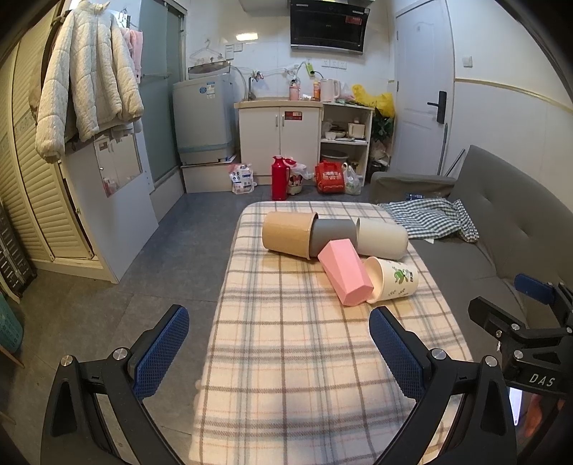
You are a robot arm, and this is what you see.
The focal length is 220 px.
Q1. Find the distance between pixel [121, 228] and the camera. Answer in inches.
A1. About 41.3in.

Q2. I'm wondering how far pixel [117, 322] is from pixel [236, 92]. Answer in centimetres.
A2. About 213.1cm.

